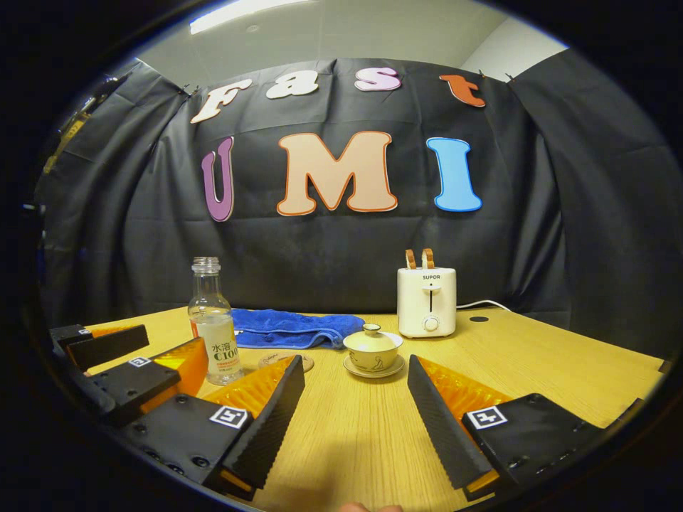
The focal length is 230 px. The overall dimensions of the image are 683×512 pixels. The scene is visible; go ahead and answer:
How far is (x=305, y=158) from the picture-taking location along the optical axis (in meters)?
0.663

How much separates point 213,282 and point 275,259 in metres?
0.460

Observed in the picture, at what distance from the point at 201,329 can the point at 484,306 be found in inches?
31.14

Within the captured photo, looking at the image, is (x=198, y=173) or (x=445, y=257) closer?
(x=445, y=257)

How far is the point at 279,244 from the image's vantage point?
2.316ft

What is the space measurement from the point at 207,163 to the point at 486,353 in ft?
3.516

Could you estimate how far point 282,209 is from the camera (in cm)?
68.4

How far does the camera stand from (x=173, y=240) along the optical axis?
0.752 metres

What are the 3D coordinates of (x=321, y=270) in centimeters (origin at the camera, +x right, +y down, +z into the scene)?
(-6.2, 5.2, 71.3)

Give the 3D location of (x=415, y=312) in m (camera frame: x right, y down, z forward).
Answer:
(0.157, 0.137, 0.449)

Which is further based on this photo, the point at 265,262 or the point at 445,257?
the point at 265,262

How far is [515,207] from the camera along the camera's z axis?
1.924 ft

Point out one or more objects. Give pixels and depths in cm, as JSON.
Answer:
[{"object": "cream two-slot toaster", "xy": [427, 302], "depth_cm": 44.0}, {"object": "folded blue towel", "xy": [288, 331], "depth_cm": 44.7}, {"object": "small cream ceramic teacup", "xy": [372, 348], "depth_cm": 28.3}]

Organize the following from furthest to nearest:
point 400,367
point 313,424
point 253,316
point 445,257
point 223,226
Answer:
1. point 223,226
2. point 445,257
3. point 253,316
4. point 400,367
5. point 313,424

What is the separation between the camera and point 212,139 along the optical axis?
2.370ft

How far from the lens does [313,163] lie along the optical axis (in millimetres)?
663

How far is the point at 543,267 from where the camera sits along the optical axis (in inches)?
21.86

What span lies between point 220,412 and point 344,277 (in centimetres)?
65.1
